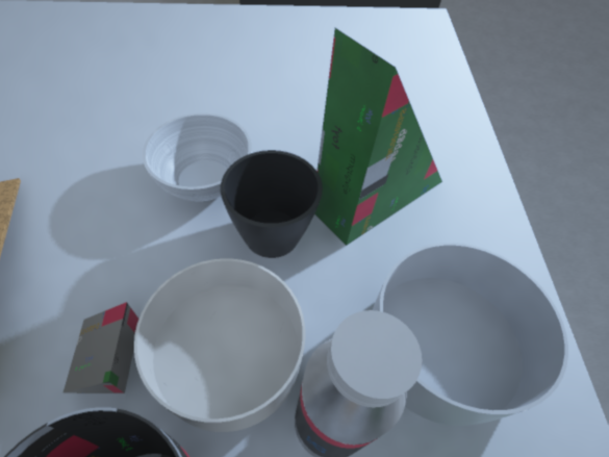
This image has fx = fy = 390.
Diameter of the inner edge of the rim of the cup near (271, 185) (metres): 0.065
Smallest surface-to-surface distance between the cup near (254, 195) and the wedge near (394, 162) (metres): 0.006
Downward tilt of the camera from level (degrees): 54
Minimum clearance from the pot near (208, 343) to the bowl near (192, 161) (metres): 0.065
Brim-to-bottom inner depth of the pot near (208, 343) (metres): 0.034
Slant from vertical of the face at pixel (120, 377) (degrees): 0
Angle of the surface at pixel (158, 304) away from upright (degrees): 1
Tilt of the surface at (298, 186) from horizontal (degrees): 78
